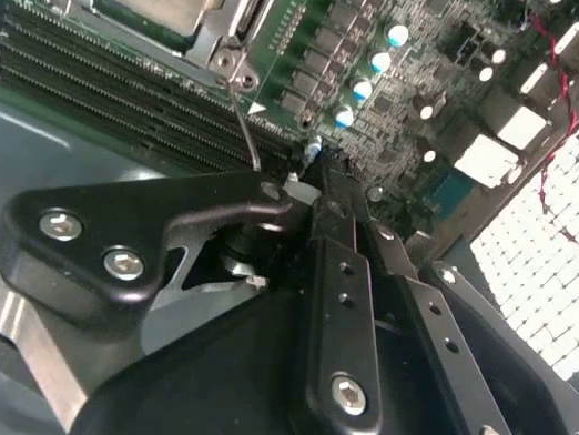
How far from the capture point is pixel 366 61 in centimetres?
18.6

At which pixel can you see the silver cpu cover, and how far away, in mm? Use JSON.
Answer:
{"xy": [252, 19], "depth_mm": 176}

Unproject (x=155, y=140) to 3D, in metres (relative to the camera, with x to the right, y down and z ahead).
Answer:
(-0.063, -0.037, 0.210)

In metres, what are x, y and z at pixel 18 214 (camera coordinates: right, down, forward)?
(-0.042, 0.000, 0.068)

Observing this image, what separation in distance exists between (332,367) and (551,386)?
0.053 m

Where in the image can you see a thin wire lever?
(251, 142)

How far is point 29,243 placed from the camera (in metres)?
0.065

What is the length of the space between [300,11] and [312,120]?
0.156 feet

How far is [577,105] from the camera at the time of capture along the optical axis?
6.49 inches

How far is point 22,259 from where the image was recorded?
0.065 metres

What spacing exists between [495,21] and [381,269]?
131 mm

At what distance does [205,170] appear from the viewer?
0.220 m

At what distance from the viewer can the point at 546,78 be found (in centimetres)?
17.2

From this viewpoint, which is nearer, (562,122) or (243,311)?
(243,311)

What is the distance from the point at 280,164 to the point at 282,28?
0.063m

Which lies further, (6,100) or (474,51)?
(6,100)

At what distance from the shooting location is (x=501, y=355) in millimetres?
96

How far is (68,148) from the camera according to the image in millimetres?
204

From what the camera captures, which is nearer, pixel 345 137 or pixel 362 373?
pixel 362 373
